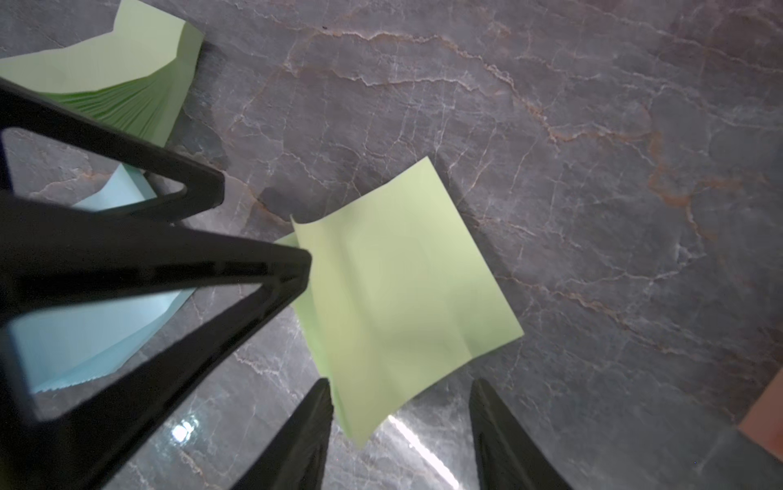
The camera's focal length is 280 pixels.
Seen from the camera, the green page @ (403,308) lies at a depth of 0.126 meters.
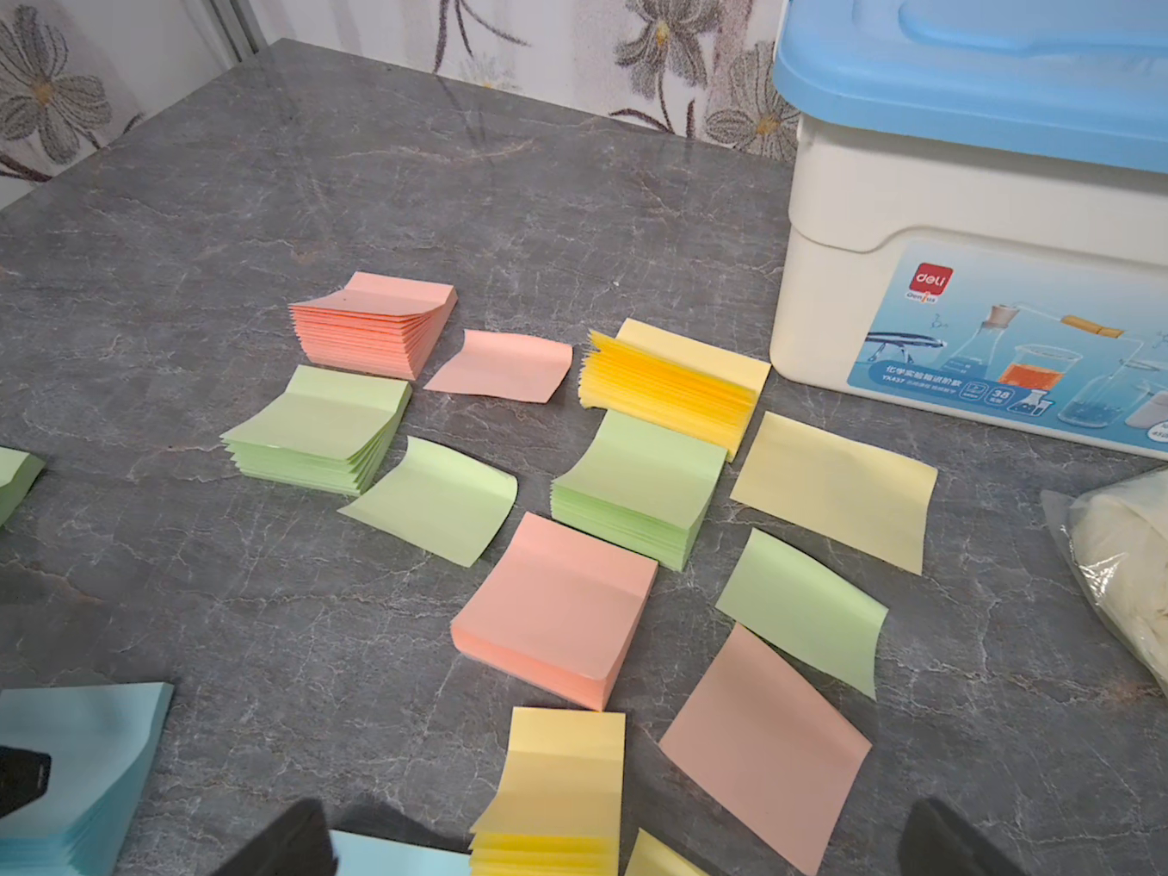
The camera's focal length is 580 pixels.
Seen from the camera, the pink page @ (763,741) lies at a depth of 0.266 meters.
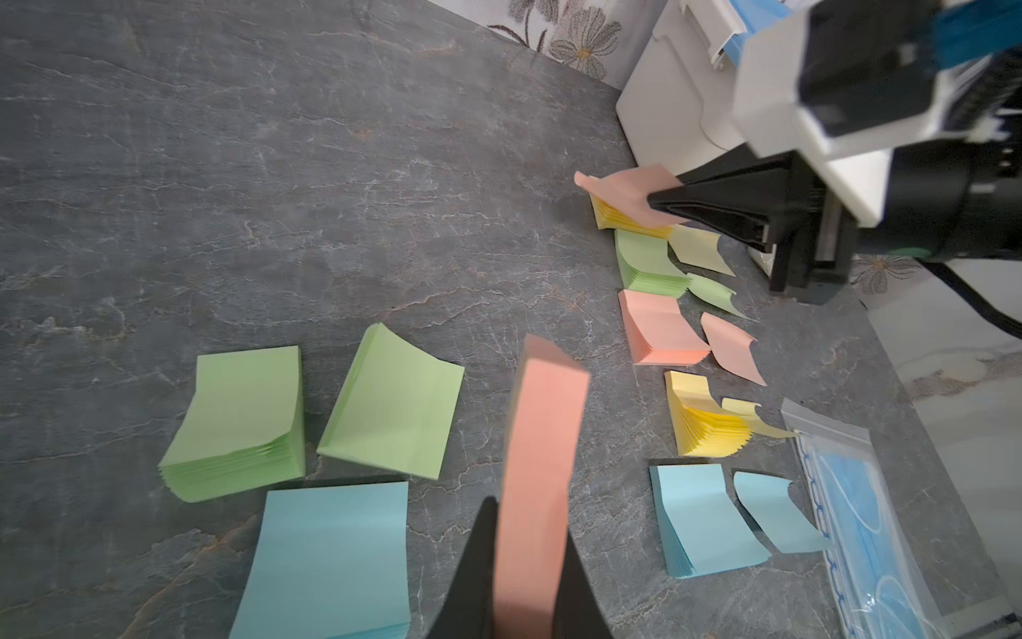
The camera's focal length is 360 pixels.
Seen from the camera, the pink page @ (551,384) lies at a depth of 0.060 meters.
